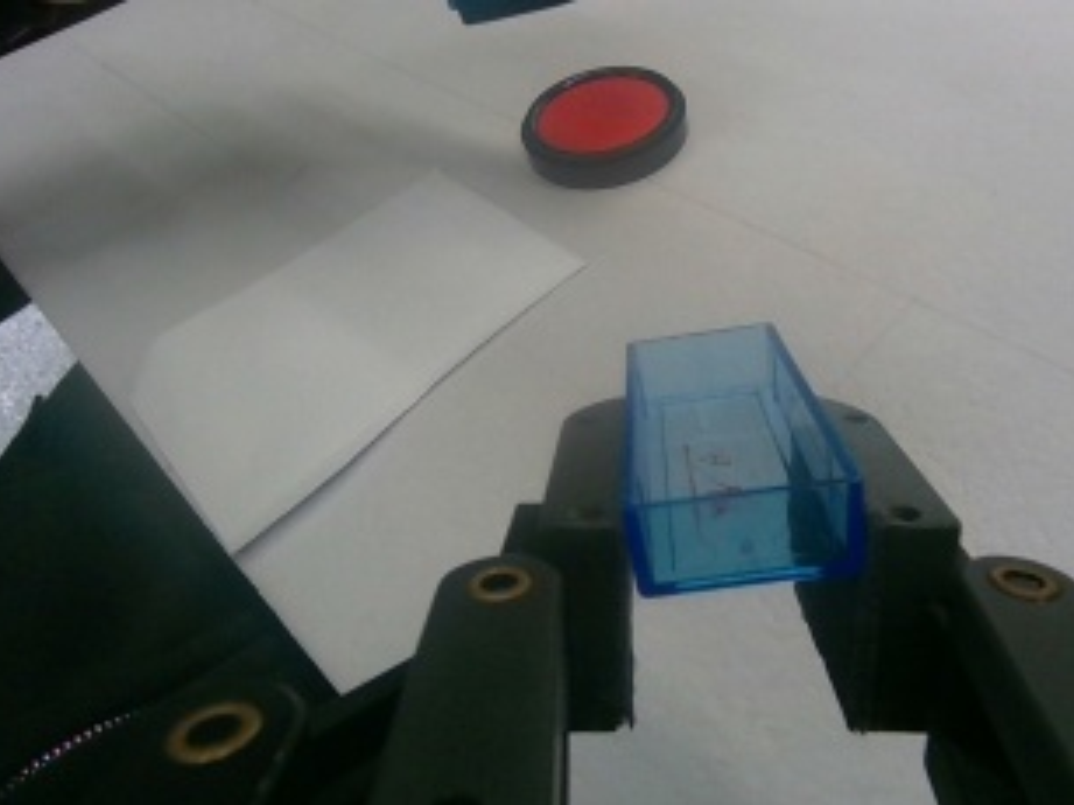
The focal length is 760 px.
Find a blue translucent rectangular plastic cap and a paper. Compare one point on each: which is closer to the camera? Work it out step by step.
Blue translucent rectangular plastic cap: at (743, 505), depth ≈ 7.9 cm
Paper: at (278, 379), depth ≈ 26.4 cm
Depths: 7.9 < 26.4
Answer: blue translucent rectangular plastic cap
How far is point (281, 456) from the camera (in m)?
0.243
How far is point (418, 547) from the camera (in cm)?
21.6
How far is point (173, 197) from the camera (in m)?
0.344
